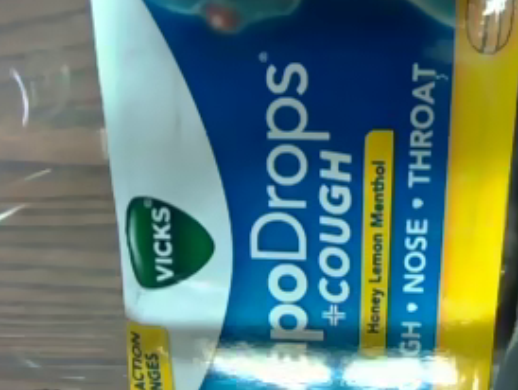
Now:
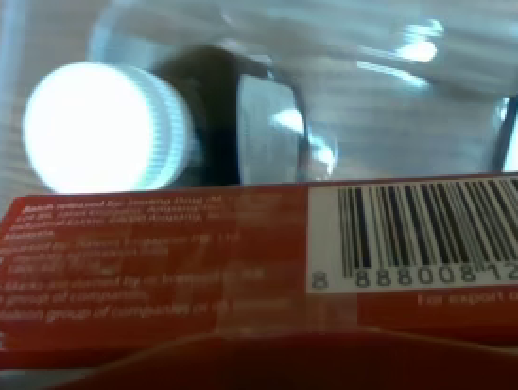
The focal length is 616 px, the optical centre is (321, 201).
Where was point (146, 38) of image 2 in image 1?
out of view
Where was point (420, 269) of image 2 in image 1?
moved
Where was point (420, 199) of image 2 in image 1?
moved
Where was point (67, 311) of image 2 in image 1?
on the gripper
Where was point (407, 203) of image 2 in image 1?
moved
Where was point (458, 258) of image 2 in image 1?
moved
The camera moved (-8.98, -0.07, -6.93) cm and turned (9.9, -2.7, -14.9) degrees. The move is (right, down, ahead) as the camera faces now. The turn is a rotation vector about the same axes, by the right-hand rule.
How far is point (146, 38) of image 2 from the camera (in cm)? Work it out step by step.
Match in image 1: out of view, so can't triangulate
Estimated depth ≈ 24.9 cm
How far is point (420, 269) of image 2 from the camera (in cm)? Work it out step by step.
Match in image 1: it moved, so can't triangulate
Estimated depth ≈ 5.9 cm
